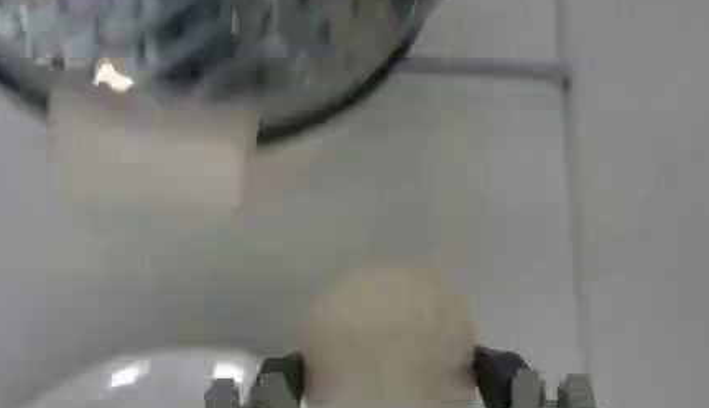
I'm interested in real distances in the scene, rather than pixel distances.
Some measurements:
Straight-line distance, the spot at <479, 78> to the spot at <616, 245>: 19.6 cm.
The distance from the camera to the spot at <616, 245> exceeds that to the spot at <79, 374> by 12.2 cm.
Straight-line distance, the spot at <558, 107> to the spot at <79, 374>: 45.7 cm.
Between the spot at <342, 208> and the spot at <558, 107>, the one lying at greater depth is the spot at <558, 107>.
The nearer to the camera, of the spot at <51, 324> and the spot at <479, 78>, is the spot at <51, 324>.
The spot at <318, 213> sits 43.7 cm from the camera.
